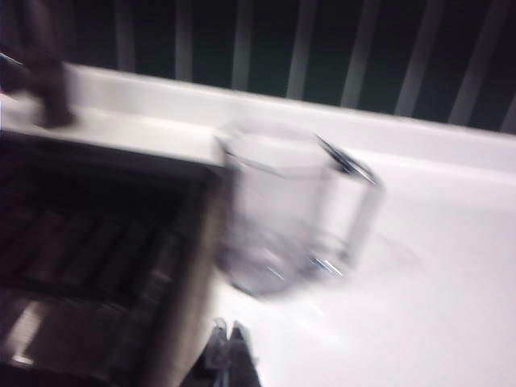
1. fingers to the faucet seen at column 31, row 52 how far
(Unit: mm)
Looks like 419 millimetres.
